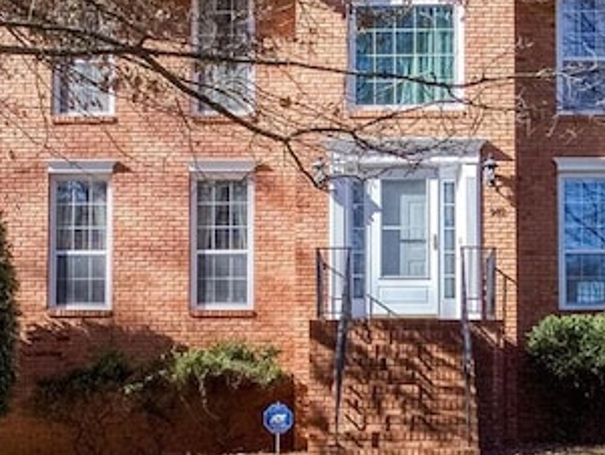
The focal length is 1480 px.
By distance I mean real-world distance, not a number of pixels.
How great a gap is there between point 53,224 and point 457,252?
5061mm

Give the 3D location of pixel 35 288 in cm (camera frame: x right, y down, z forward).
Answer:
(-325, 74, 1839)

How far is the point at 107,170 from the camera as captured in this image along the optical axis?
1837 centimetres

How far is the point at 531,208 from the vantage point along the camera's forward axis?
17.8m

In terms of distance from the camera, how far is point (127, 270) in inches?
720

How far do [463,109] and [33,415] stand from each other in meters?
6.33

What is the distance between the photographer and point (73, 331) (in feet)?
60.1

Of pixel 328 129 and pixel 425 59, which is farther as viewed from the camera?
pixel 425 59

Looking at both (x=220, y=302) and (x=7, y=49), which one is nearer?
(x=7, y=49)

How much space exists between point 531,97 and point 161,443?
236 inches

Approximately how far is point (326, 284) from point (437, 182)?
1774 mm

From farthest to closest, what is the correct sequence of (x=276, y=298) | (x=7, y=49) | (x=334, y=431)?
1. (x=276, y=298)
2. (x=334, y=431)
3. (x=7, y=49)

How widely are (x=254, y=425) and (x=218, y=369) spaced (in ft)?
3.21

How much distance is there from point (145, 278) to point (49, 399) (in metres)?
1.82

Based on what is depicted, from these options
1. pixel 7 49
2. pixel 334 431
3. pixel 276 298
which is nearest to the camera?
pixel 7 49

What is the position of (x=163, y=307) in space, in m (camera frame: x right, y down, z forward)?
(-1.68, 0.96, 18.23)

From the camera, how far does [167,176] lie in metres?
18.4

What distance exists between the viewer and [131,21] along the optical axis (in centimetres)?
973

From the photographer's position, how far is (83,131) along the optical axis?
1846 centimetres

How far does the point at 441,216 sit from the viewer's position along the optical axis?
17.3 meters

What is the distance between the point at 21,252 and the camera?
18443 millimetres

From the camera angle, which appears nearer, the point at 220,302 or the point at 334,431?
the point at 334,431

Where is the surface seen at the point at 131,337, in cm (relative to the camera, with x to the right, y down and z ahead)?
(-206, 132, 1821)
